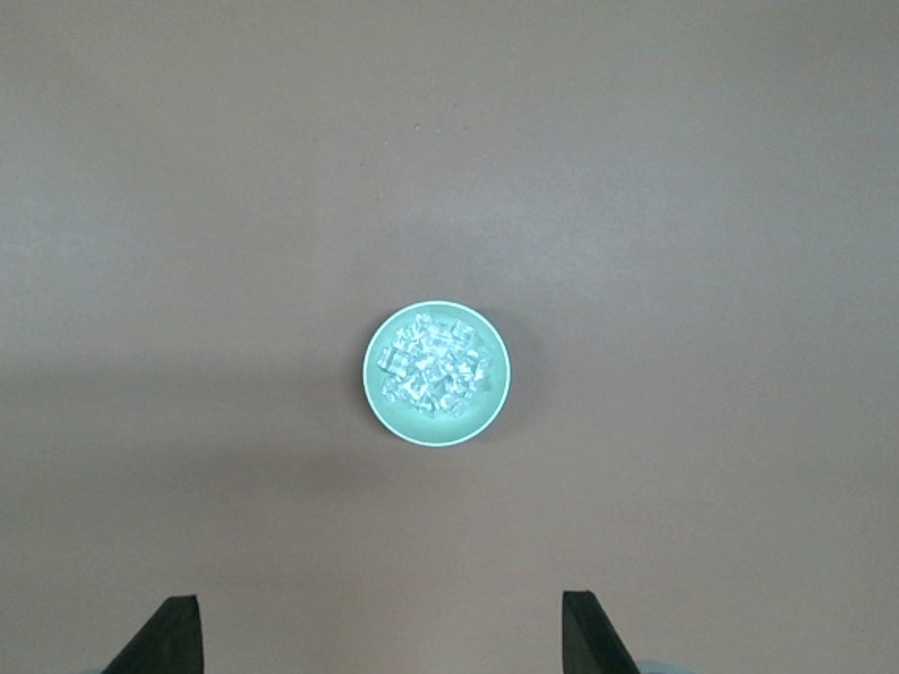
From the hand's current position, the bowl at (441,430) is to the right.
The forward offset of the bowl from the gripper's fingertips along the gripper's pointing direction is 16.7 inches.
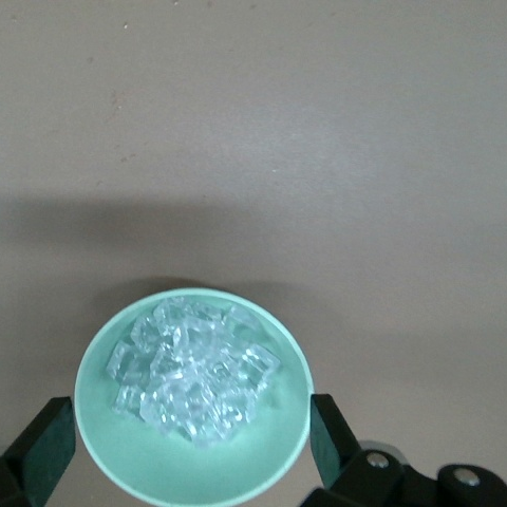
From the hand's current position, the bowl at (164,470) is to the left.
The forward offset of the bowl from the gripper's fingertips along the gripper's pointing direction is 3.3 inches.
